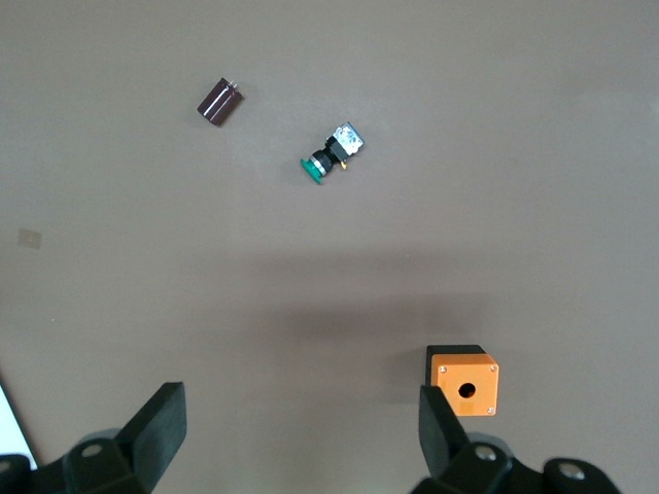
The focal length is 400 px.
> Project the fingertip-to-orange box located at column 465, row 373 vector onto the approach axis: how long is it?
Around 32.4 centimetres.
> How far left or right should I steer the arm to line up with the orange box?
18.3 centimetres right.
